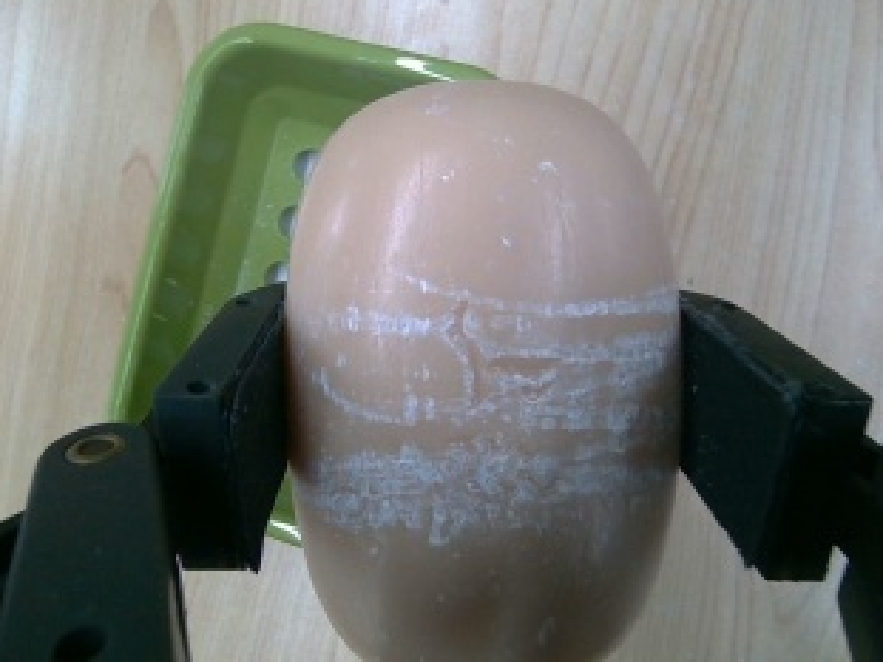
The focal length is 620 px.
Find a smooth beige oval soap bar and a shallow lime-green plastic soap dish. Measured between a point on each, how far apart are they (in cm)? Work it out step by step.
Smooth beige oval soap bar: pixel (484, 302), depth ≈ 6.7 cm
Shallow lime-green plastic soap dish: pixel (279, 83), depth ≈ 16.3 cm
Difference in the image plane ≈ 7.5 cm
Depth difference = 16.3 - 6.7 = 9.6 cm
Distance = sqrt(difference in the image plane^2 + depth difference^2) = sqrt(7.5^2 + 9.6^2) = 12.2 cm
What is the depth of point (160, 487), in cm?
6.1
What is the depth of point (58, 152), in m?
0.202
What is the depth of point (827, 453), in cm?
6.3
